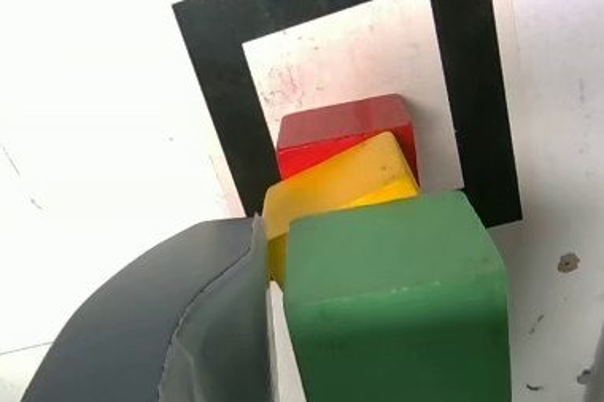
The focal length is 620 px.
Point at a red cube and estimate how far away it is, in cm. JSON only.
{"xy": [344, 129], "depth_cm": 18.5}
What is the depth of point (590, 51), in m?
0.20
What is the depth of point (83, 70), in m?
0.21
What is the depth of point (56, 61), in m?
0.21
